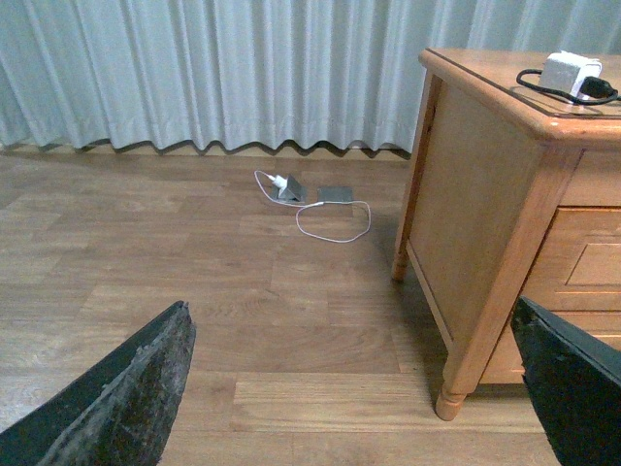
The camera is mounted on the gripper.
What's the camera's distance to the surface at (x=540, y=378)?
~8.6 cm

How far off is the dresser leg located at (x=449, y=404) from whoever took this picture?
~62.0 cm

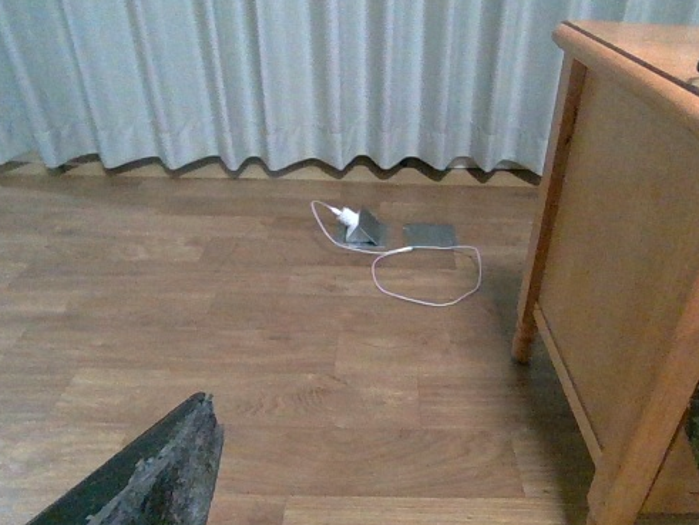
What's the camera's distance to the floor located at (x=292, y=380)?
~90.9 cm

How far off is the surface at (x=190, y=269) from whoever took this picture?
~120.7 cm

